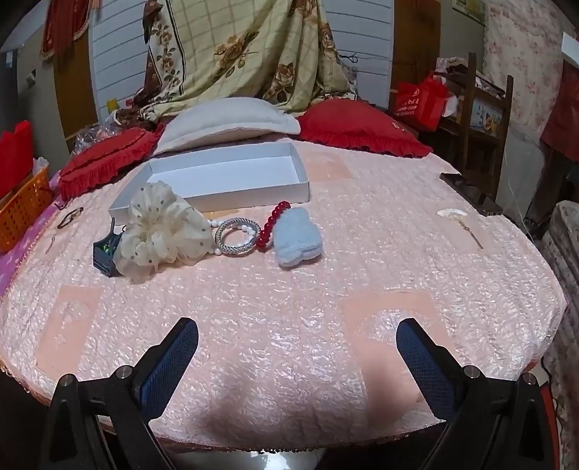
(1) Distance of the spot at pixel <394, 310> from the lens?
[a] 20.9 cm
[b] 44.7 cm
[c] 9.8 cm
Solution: [a]
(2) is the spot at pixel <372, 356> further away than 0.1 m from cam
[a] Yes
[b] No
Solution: [a]
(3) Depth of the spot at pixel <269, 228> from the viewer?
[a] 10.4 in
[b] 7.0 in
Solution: [a]
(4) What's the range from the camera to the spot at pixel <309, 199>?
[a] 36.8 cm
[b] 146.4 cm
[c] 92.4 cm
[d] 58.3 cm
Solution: [a]
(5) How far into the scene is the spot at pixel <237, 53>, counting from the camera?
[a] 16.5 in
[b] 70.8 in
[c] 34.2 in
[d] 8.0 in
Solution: [c]
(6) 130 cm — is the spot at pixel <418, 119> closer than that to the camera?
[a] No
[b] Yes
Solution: [b]
